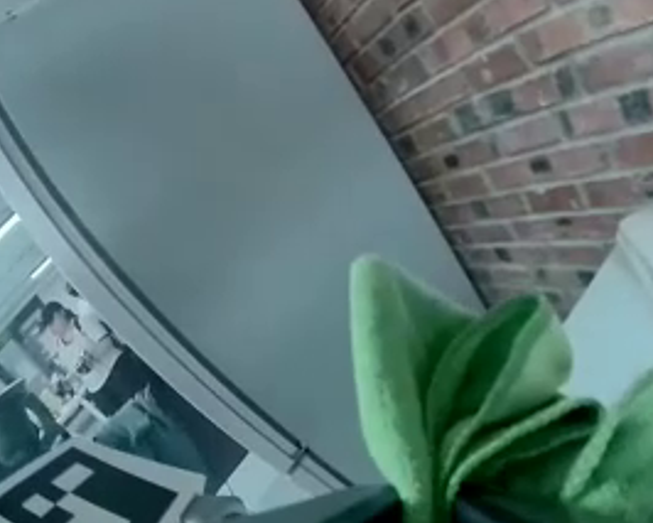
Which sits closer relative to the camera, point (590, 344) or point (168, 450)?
point (590, 344)

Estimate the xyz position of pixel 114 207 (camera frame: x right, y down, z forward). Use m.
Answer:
(-0.304, -0.079, 0.528)

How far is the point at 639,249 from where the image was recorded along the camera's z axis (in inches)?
10.80

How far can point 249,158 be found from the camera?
23.66 inches

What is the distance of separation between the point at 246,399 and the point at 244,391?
1.3cm

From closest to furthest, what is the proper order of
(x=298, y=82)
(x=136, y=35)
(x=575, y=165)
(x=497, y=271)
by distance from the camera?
(x=575, y=165) < (x=136, y=35) < (x=298, y=82) < (x=497, y=271)

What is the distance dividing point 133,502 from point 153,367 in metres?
0.449

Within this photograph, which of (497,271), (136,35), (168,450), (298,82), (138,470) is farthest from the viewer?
(168,450)

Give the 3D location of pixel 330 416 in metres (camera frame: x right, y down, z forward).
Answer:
(-0.002, 0.279, 0.647)

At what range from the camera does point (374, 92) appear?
0.736 meters

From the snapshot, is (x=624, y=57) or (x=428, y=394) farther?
(x=624, y=57)

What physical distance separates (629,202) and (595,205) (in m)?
0.058

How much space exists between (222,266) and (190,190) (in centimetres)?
12.2

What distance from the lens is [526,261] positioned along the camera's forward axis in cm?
68.5

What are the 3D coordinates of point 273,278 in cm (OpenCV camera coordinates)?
(-8.6, 2.7, 61.6)

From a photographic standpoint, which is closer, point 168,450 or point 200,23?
point 200,23

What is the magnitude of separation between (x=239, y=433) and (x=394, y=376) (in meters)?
0.548

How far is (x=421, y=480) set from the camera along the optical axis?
0.294 feet

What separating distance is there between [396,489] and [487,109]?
0.598 m

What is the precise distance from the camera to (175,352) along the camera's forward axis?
0.548 meters

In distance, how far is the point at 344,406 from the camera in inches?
25.91

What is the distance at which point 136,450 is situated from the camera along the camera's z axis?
100.4cm

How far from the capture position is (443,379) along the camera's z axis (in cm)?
9.9
